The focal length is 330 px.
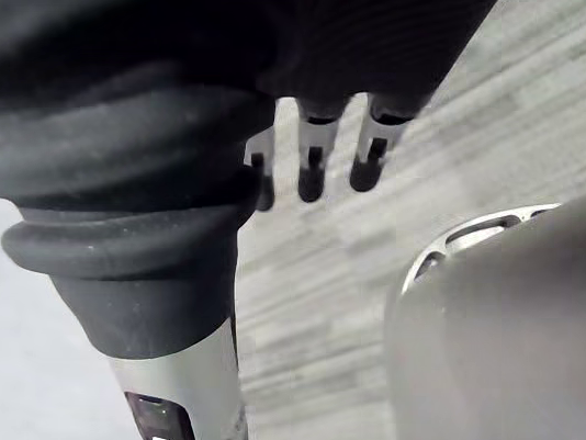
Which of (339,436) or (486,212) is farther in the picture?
(339,436)

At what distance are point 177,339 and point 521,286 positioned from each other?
0.475 feet

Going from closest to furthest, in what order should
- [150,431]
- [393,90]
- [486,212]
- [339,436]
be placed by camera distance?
[150,431]
[393,90]
[486,212]
[339,436]

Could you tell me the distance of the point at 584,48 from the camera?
1.589 feet

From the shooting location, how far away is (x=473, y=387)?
184mm

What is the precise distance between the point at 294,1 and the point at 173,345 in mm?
66

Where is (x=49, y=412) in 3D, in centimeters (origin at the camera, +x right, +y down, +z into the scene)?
(-44.0, 34.8, 56.1)

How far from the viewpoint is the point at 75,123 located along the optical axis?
0.047m

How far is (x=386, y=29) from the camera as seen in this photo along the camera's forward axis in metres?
0.073

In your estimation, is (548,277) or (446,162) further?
(446,162)

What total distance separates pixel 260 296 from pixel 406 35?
64.9 centimetres

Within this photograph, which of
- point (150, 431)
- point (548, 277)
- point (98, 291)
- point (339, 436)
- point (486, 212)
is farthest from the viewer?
point (339, 436)

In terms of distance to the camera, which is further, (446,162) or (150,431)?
(446,162)

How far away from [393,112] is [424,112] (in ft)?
1.650

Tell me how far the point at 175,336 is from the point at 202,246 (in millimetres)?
21

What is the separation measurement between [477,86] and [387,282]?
13.44 inches

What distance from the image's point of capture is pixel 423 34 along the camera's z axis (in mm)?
78

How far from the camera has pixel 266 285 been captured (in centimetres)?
68.3

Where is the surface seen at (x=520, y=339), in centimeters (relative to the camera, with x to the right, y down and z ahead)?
(12.0, 6.3, 17.3)

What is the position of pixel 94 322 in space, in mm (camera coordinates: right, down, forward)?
(-39, 20, 64)

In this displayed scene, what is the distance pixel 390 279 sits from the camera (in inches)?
22.65

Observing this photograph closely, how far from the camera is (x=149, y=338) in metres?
0.065

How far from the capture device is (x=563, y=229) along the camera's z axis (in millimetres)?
148
